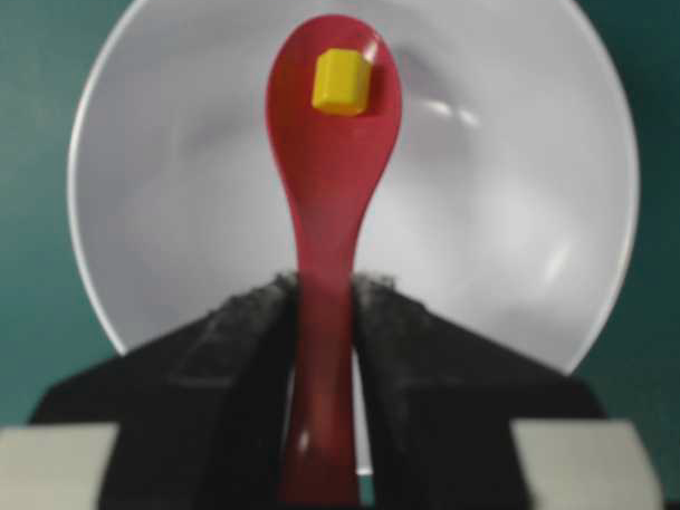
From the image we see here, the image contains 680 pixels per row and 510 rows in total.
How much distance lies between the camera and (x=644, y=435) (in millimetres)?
257

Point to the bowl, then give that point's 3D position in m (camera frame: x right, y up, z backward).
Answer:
(507, 207), at (0.054, 0.016, -0.237)

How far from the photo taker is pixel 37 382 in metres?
0.287

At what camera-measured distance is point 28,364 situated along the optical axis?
287 millimetres

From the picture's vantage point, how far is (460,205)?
24.6cm

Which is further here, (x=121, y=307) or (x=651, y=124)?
(x=651, y=124)

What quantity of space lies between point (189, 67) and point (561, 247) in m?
0.127

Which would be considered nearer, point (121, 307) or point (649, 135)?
point (121, 307)

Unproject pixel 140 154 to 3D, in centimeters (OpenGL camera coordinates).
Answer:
(-6.3, 3.2, -23.0)

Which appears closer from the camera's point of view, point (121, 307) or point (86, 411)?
point (86, 411)

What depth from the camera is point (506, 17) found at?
0.200m

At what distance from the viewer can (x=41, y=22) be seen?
27.7cm

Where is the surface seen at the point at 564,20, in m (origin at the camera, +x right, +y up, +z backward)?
(0.058, 0.060, -0.187)

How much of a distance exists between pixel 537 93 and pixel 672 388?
4.68 inches

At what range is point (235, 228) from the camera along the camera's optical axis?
0.254 metres

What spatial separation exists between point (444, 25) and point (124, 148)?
10.5cm

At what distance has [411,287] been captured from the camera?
0.249 m

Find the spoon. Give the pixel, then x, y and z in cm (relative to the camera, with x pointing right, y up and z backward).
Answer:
(329, 207), at (-0.2, 1.1, -17.2)

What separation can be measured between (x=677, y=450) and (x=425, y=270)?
110mm

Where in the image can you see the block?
(340,80)
